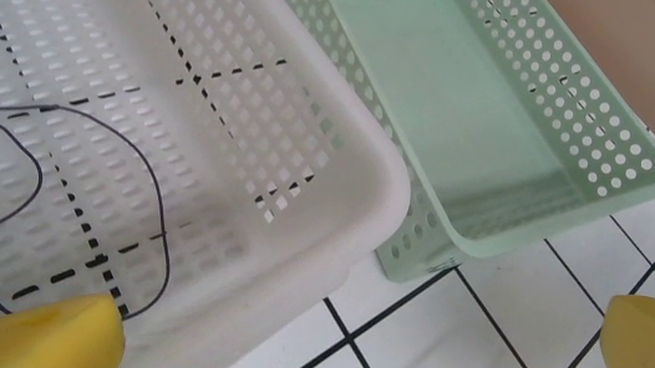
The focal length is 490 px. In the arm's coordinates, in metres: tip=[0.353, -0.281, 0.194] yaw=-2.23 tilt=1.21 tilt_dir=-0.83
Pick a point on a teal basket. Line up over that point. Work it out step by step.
Teal basket: pixel (519, 142)
Spot straight below the gripper: below the image
Gap right in the image: about 0.245 m
Gap up in the image: about 0.263 m
Image right, in the arm's axes = (cos(yaw), sin(yaw)) = (cos(-2.23), sin(-2.23)) = (-0.612, -0.790)
Image up, in the arm's axes = (-sin(yaw), cos(yaw)) = (0.790, -0.612)
Move = gap right * image right + gap up * image up = 0.245 * (-0.612, -0.790) + 0.263 * (0.790, -0.612) = (0.058, -0.355) m
New position = tip + move = (0.353, -0.281) + (0.058, -0.355) = (0.411, -0.636) m
Distance to move = sqrt(0.058^2 + (-0.355)^2) = 0.360 m
Already lined up (within 0.02 m)? 0.360 >= 0.02, so no
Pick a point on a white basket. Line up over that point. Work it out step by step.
White basket: pixel (121, 9)
Spot straight below the gripper: below the image
Gap right in the image: about -0.103 m
Gap up in the image: about 0.249 m
Image right, in the arm's axes = (cos(yaw), sin(yaw)) = (cos(-2.23), sin(-2.23)) = (-0.612, -0.790)
Image up, in the arm's axes = (-sin(yaw), cos(yaw)) = (0.790, -0.612)
Move = gap right * image right + gap up * image up = -0.103 * (-0.612, -0.790) + 0.249 * (0.790, -0.612) = (0.260, -0.071) m
New position = tip + move = (0.353, -0.281) + (0.260, -0.071) = (0.613, -0.352) m
Distance to move = sqrt(0.260^2 + (-0.071)^2) = 0.270 m
Already lined up (within 0.02 m)? 0.270 >= 0.02, so no
